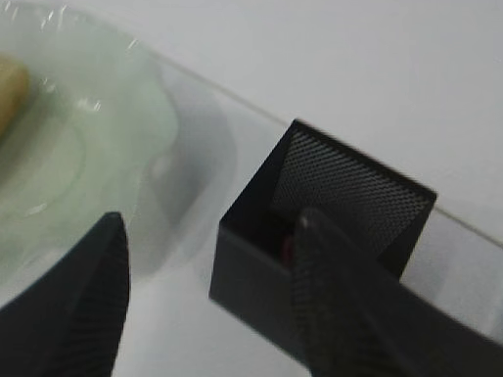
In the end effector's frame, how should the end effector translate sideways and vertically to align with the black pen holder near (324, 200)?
Move 6.6 cm right and 7.6 cm down.
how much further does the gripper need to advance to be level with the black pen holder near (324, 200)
It's 12.4 cm.
